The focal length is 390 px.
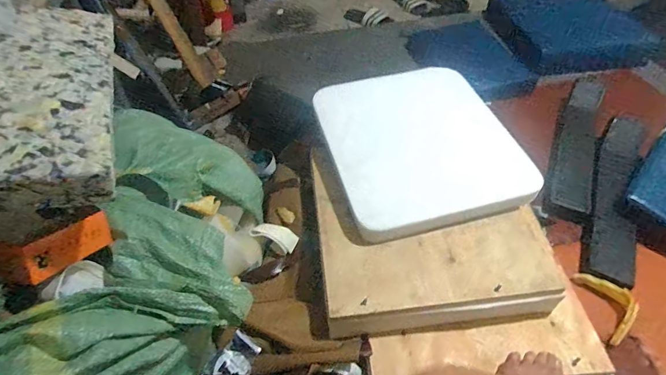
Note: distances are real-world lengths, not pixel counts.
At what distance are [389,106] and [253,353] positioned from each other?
2.189 feet

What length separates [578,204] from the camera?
3.478ft

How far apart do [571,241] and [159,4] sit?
1395mm

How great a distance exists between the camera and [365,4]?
2.11 meters

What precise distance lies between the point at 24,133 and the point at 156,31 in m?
1.43

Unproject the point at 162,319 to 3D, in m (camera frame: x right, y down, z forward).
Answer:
(-0.225, 0.175, 0.527)

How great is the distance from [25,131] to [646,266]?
1.37 m

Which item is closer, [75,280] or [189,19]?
[75,280]

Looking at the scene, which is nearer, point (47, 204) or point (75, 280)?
point (47, 204)

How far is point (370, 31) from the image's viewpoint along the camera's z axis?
1928 mm

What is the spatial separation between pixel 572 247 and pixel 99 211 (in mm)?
1087

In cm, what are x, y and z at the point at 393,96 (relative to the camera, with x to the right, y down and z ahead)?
(16.3, -24.4, 104.5)

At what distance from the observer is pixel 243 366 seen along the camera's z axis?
2.555 feet

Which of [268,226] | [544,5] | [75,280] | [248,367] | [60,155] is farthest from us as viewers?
[544,5]

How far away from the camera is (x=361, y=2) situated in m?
2.13

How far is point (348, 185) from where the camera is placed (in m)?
0.90

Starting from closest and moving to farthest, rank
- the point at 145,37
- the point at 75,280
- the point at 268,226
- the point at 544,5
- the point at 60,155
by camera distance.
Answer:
the point at 60,155 → the point at 75,280 → the point at 268,226 → the point at 145,37 → the point at 544,5

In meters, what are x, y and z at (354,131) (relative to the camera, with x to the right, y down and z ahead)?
(0.053, -0.139, 0.966)

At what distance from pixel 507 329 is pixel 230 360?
1.850ft

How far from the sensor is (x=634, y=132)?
1171 millimetres

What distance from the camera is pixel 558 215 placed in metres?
1.08

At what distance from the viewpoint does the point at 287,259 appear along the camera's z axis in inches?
37.66

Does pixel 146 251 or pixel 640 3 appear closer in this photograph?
pixel 146 251
